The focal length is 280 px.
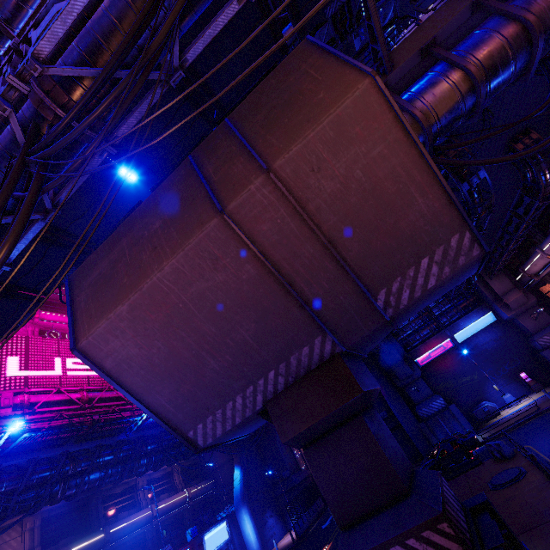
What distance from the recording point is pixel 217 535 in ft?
86.9

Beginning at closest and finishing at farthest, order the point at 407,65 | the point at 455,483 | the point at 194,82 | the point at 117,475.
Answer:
1. the point at 407,65
2. the point at 194,82
3. the point at 455,483
4. the point at 117,475

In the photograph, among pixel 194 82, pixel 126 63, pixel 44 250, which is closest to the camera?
pixel 126 63

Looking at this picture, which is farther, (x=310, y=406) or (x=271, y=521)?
(x=271, y=521)

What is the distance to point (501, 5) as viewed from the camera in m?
6.75

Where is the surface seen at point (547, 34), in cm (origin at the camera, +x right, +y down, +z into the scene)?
(667, -588, 673)

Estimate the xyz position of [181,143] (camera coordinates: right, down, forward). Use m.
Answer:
(-4.39, -6.21, 12.95)

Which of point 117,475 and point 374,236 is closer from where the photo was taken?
point 374,236

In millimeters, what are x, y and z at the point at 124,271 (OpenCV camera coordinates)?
(-4225, -84, 7703)

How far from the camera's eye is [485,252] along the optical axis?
22.0 ft

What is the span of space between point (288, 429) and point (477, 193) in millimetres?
11903

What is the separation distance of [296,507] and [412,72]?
135 ft

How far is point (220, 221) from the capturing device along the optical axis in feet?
21.6

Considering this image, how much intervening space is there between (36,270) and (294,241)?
1503cm

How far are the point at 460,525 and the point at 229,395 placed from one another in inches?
241

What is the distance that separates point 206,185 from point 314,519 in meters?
37.5

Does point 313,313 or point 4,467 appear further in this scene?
point 4,467

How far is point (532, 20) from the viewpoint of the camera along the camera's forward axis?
21.0ft

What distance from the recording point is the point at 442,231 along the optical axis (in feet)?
21.6

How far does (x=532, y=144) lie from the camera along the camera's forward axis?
1369 cm

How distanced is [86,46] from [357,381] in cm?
1004

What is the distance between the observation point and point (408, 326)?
1256 inches

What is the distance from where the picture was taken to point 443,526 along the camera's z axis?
221 inches
